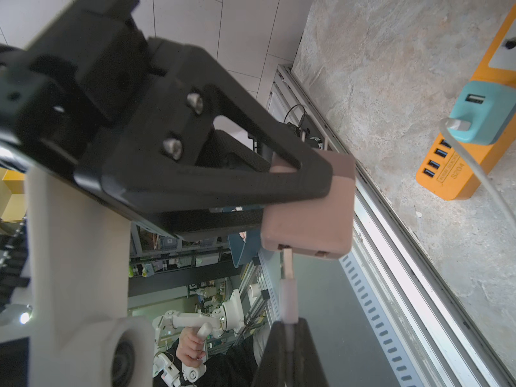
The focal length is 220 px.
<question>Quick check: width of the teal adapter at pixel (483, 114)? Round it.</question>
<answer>roughly 5 cm</answer>
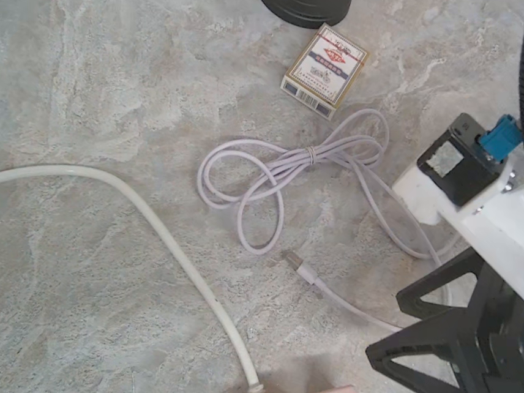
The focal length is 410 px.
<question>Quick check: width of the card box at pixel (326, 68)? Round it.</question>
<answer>roughly 6 cm</answer>
